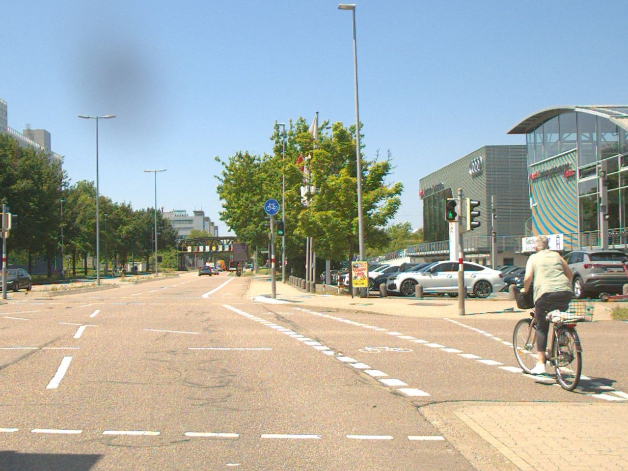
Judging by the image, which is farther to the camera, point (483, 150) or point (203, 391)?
point (483, 150)

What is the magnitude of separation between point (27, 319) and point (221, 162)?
45.7 metres

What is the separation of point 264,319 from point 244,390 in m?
10.4

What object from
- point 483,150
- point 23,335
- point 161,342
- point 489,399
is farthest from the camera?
point 483,150

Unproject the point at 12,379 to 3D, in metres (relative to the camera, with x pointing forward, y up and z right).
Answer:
(9.53, -1.69, -3.71)

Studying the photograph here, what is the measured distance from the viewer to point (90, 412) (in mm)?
7567

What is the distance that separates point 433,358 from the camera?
11.9 meters

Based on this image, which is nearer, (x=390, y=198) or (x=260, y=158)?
(x=390, y=198)

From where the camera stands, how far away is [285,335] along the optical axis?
15.4 m

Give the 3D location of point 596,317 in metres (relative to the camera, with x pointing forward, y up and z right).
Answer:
(9.16, -0.88, 3.18)

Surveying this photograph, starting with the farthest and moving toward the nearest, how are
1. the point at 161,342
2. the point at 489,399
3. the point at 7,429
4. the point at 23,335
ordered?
the point at 23,335
the point at 161,342
the point at 489,399
the point at 7,429

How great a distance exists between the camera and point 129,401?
8.16 metres

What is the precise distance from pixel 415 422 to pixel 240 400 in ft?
6.36

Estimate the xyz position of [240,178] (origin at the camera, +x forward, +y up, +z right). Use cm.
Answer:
(6395, 438, -595)

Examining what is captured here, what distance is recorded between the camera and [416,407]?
808 cm

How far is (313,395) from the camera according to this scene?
8795 millimetres

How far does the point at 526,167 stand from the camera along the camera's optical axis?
7551 centimetres

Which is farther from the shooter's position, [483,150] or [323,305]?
[483,150]

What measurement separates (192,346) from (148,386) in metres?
4.04

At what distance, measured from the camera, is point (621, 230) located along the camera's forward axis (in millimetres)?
45176

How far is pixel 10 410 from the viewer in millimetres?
7513

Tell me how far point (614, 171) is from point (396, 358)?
40.9 meters

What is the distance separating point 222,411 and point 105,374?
293 cm
